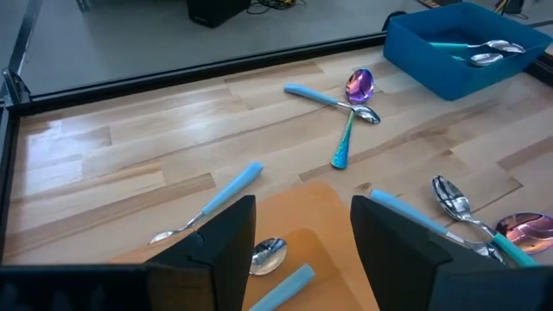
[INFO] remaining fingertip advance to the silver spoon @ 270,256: 11.9 centimeters.
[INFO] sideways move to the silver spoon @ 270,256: Left by 1.9 centimeters.
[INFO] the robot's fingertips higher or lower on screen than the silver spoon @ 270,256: Higher.
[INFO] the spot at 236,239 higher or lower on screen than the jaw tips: Lower.
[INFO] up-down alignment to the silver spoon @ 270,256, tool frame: Down by 12.1 centimeters.
